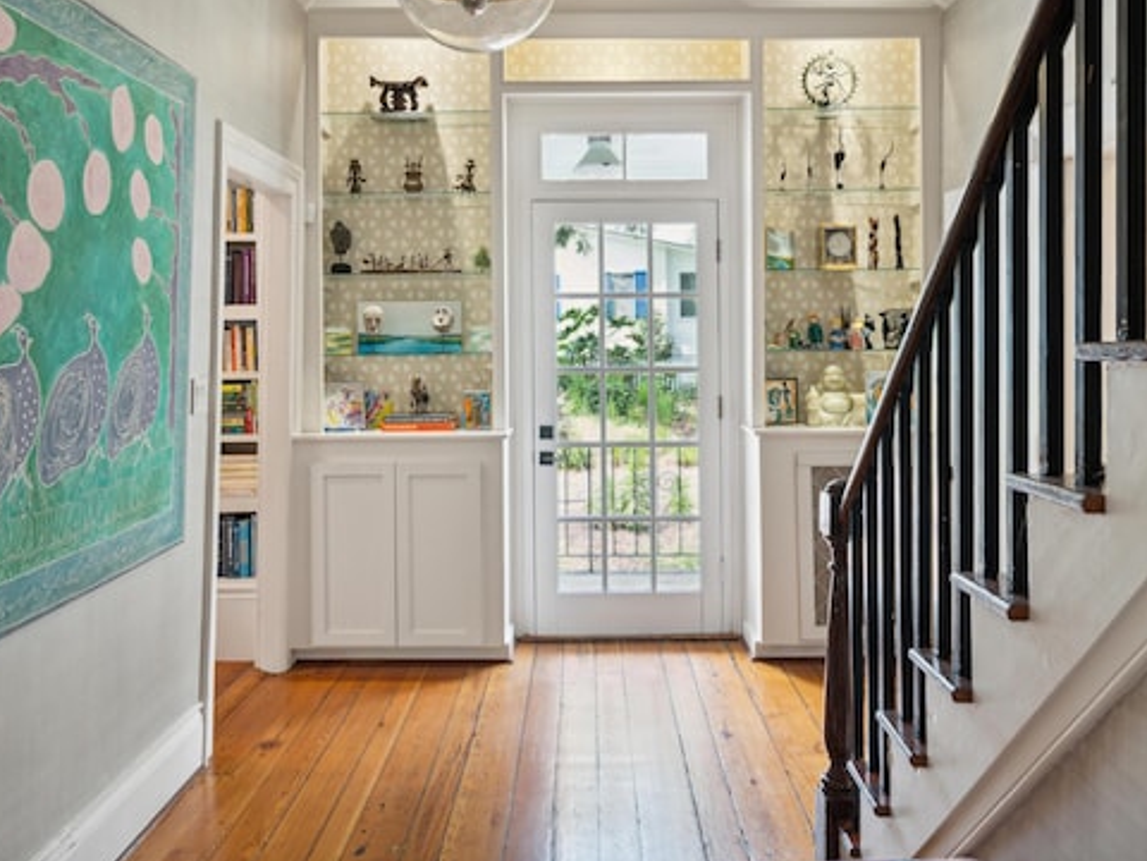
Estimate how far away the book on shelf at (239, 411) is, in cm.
419.9
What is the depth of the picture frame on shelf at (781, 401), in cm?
423.4
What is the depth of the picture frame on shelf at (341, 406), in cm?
417.6
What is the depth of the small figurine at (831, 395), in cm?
420.3
